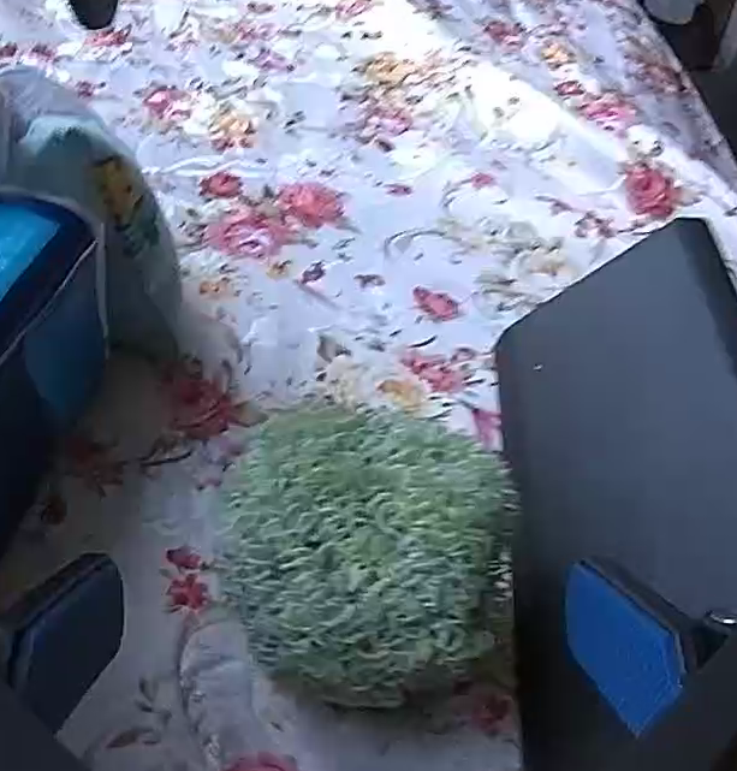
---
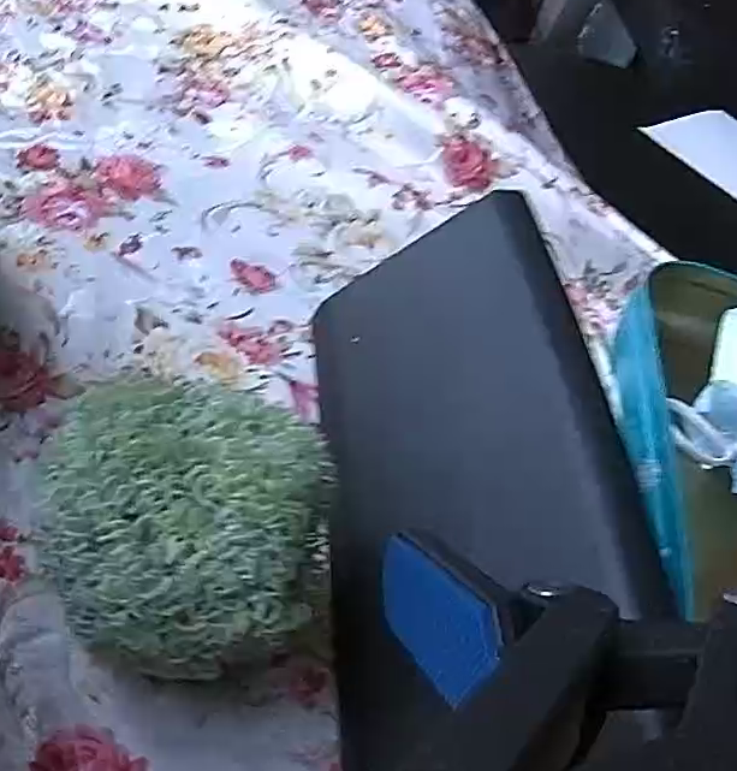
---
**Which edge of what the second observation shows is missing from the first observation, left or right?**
right

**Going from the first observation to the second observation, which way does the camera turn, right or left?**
right

